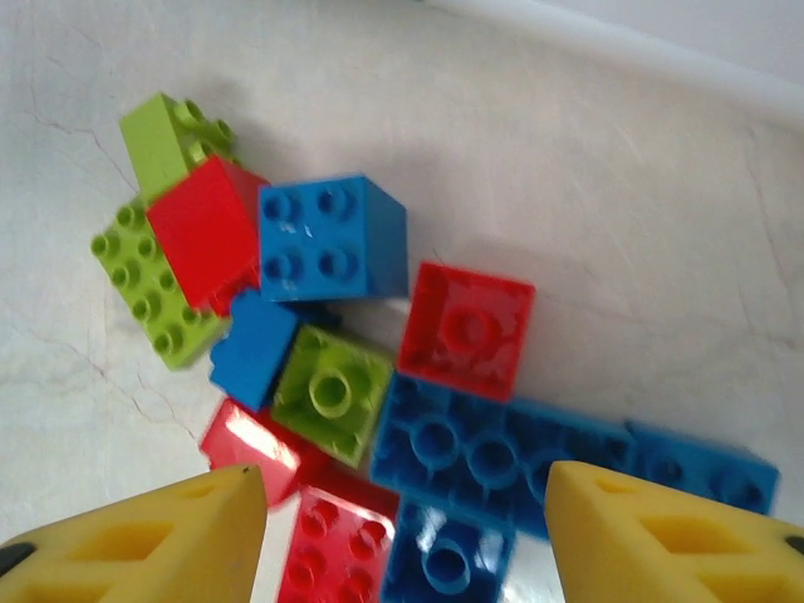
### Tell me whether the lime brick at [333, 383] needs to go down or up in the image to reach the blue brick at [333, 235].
Up

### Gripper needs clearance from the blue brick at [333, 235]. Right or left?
Right

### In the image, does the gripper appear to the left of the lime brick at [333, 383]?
No

